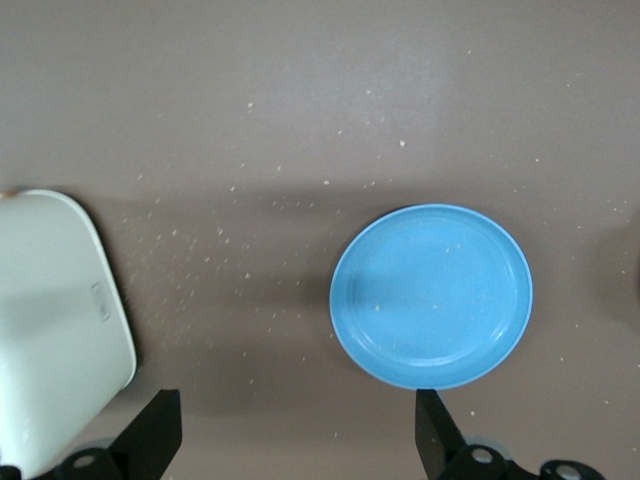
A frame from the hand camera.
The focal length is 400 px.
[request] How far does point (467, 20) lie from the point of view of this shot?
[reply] 34.7 centimeters, roughly.
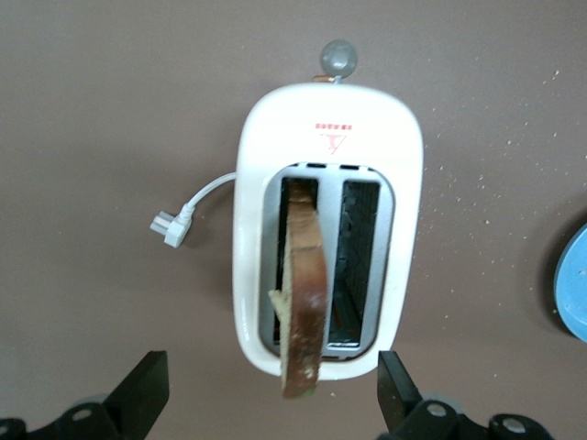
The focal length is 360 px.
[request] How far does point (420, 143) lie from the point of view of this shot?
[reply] 23.5 centimeters, roughly.
